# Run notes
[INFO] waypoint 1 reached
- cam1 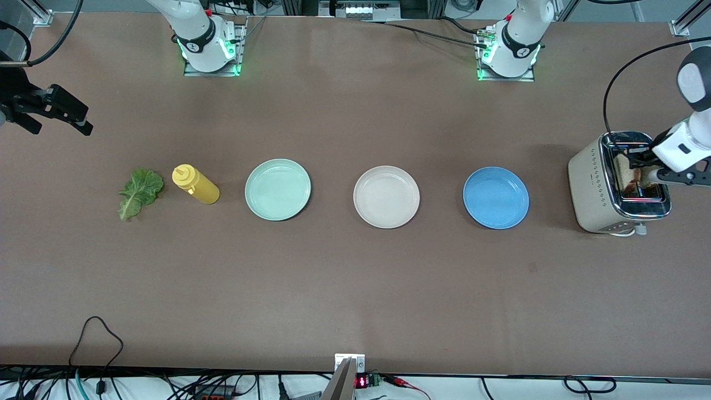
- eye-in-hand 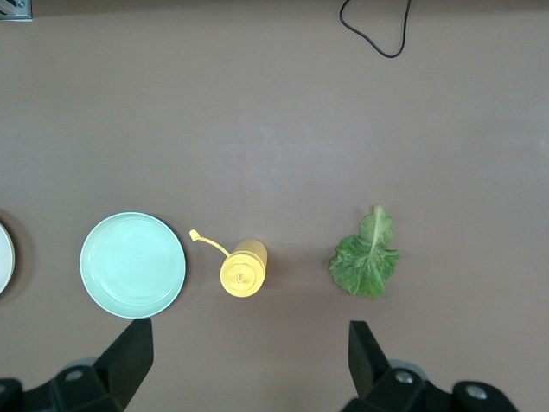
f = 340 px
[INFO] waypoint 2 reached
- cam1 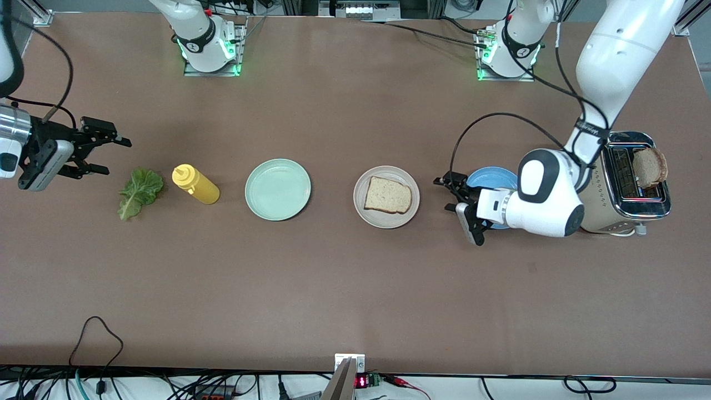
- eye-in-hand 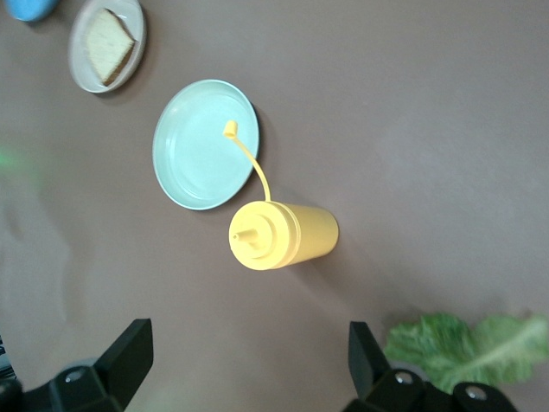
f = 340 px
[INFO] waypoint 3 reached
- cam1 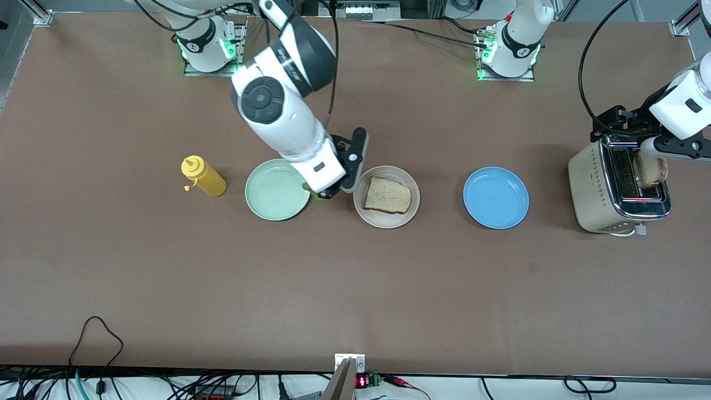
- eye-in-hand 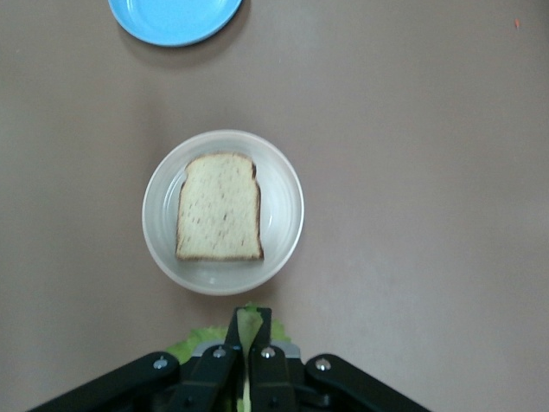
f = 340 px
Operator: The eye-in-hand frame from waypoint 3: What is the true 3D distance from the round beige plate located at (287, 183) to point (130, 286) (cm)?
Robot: Straight line: 23.7 centimeters.
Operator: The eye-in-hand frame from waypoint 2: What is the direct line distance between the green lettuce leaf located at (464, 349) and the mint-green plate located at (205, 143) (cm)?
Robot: I'd say 43.6 centimeters.
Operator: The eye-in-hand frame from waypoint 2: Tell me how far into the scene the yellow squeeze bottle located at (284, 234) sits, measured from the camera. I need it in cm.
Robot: That's 28.7 centimeters.
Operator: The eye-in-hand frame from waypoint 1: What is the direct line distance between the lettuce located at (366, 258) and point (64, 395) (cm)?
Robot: Looks like 55.7 centimeters.
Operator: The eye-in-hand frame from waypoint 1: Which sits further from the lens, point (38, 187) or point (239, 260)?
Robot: The farther one is point (38, 187).
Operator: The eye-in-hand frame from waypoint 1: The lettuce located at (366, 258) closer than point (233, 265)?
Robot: nope
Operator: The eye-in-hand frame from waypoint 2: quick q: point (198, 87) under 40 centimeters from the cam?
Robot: nope
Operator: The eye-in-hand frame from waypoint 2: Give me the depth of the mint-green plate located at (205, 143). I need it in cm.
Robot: That's 52.7 centimeters.
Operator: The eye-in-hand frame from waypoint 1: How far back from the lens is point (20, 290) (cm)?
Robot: 65.1 centimeters from the camera.
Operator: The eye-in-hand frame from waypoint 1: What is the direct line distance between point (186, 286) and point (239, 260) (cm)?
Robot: Roughly 22.4 centimeters.
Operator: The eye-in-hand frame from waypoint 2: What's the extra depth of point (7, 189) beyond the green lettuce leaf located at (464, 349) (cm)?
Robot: by 45.4 centimeters
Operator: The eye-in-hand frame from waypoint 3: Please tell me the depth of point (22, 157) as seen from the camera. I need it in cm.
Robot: The depth is 46.5 centimeters.
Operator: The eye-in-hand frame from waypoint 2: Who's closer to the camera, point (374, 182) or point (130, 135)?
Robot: It looks like point (374, 182) is nearer.
